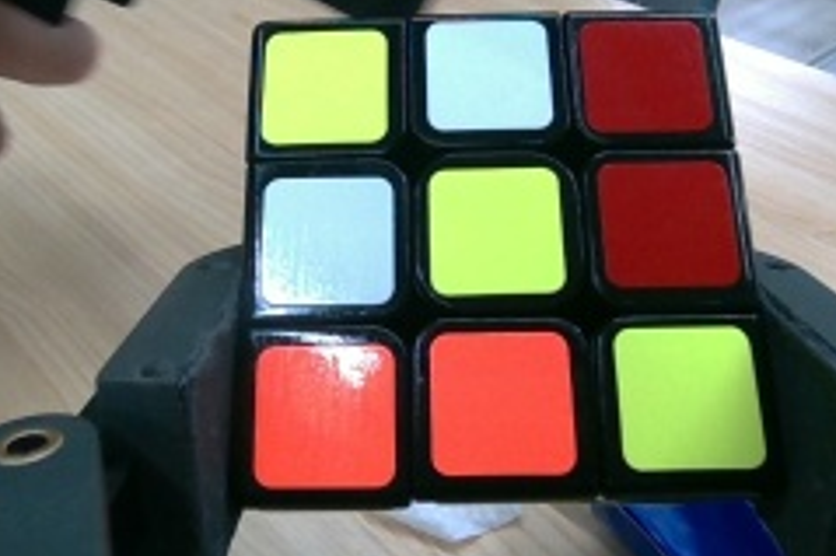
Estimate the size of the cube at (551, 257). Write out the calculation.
Real size ~ 5.7 cm
Opposite edges: (244, 265), (751, 252)
Size in the image = sqrt((751 - 244)**2 + (265 - 252)**2) = 507 px
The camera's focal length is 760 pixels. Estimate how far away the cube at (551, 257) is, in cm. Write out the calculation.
Depth = focal length * real size / size in the image = 760 * 5.7 / 507 = 8.5 cm
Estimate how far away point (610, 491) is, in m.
0.078
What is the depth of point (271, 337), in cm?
8.4
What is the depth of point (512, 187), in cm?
8.6
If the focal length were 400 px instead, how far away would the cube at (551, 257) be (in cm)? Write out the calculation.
Depth = focal length * real size / size in the image = 400 * 5.7 / 507 = 4.5 cm
